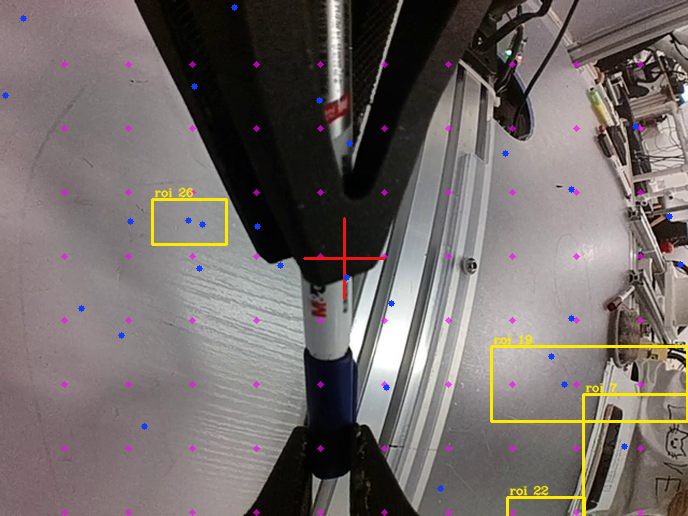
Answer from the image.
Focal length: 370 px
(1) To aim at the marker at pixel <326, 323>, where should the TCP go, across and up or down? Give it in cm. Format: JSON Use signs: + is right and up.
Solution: {"right_cm": 0, "up_cm": 4}
